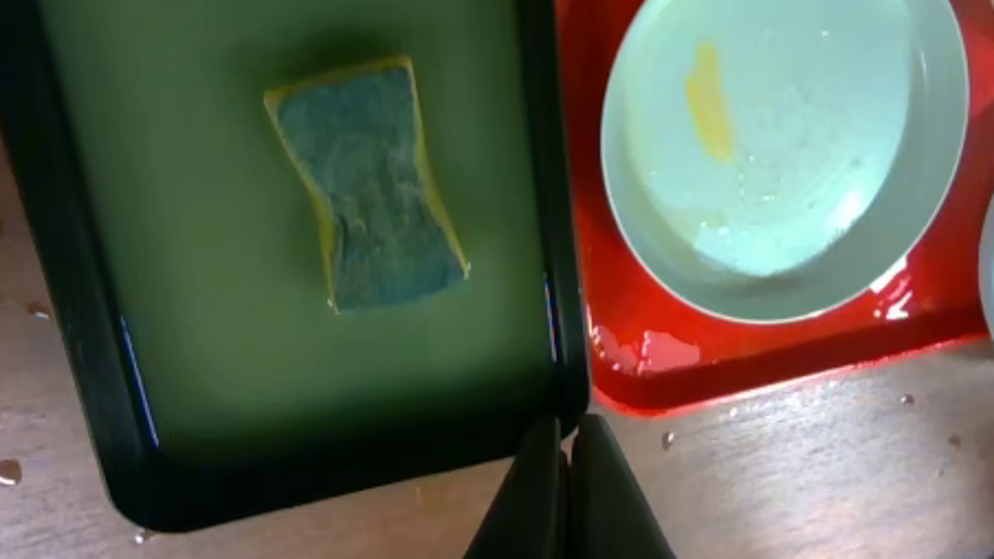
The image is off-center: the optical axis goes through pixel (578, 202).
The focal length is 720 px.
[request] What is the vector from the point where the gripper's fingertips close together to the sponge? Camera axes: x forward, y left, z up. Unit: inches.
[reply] (6.7, 3.4, 2.5)
